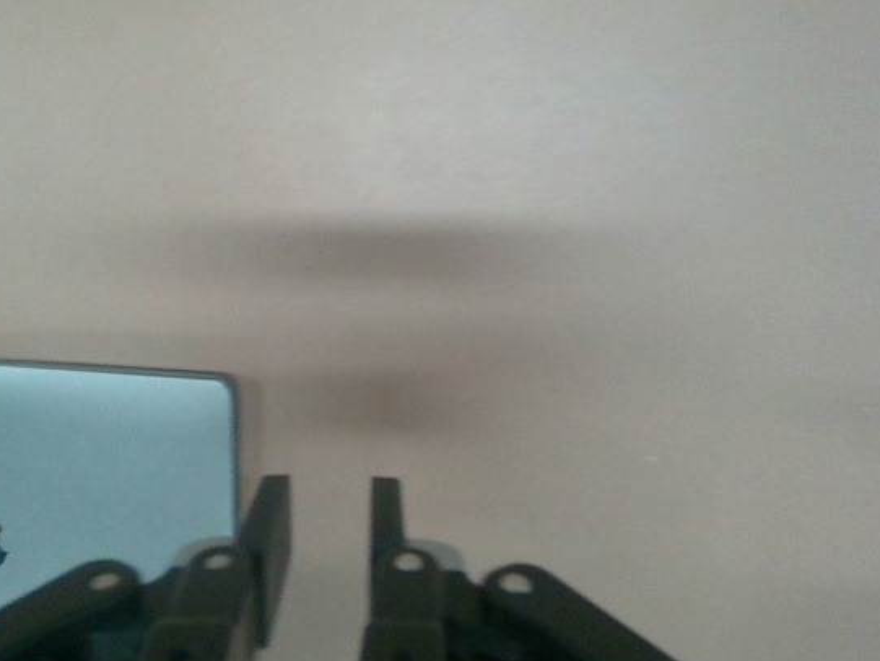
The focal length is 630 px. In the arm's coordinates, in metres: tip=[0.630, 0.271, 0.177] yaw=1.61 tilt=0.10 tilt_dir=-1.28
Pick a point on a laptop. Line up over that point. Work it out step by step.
Laptop: at (4, 472)
Where the gripper would land: (385, 352)
Gap right in the image ≈ -0.220 m
Gap up in the image ≈ -0.071 m
Image right, in the arm's axes = (cos(yaw), sin(yaw)) = (cos(1.61), sin(1.61)) = (-0.039, 0.999)
Image up, in the arm's axes = (-sin(yaw), cos(yaw)) = (-0.999, -0.039)
Move = gap right × image right + gap up × image up = -0.220 × (-0.039, 0.999) + (-0.071) × (-0.999, -0.039) = (0.080, -0.217) m
Target = tip + move = (0.630, 0.271) + (0.080, -0.217) = (0.710, 0.054) m
Distance to move = √(0.080² + (-0.217)²) = 0.231 m
Lined up before moving (within 0.02 m)? 0.231 ≥ 0.02, so no
